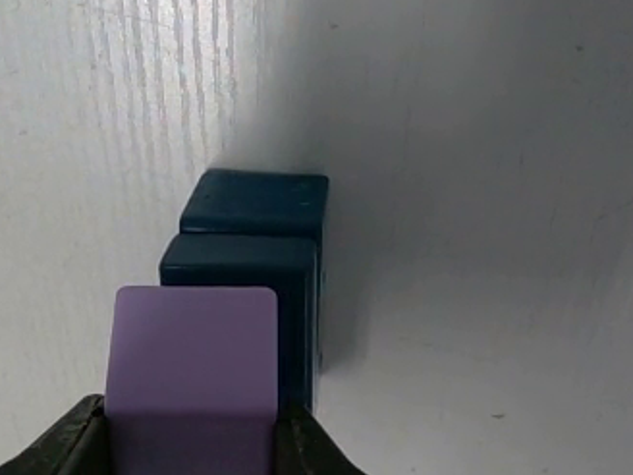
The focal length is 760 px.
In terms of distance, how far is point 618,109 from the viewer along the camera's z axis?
0.172m

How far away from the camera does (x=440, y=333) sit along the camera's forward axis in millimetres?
199

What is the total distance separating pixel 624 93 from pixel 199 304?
0.100 m

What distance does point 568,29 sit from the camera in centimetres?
16.6

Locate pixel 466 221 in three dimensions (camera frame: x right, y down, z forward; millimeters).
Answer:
(35, -3, 185)

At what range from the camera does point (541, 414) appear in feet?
0.683

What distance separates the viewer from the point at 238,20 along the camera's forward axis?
0.168m

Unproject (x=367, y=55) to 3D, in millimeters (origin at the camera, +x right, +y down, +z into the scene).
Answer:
(10, -38, 170)

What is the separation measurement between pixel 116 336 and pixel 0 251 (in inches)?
3.11

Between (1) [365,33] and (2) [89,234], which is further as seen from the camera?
(2) [89,234]

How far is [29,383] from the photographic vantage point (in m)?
0.216

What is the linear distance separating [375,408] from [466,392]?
2.5cm

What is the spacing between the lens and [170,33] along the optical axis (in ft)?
0.558

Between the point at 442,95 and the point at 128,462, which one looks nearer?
the point at 128,462

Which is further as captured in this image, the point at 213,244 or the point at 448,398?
the point at 448,398

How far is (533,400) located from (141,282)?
109mm

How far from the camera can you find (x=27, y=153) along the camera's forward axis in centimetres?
18.4

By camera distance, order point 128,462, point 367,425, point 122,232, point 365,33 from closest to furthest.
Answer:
point 128,462 < point 365,33 < point 122,232 < point 367,425

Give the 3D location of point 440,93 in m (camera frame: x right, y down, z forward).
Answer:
(0.026, -0.030, 0.173)

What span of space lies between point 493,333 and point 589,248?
0.031 metres

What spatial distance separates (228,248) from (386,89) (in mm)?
52

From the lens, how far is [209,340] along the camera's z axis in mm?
136

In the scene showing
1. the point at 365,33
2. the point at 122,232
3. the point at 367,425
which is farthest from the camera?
the point at 367,425
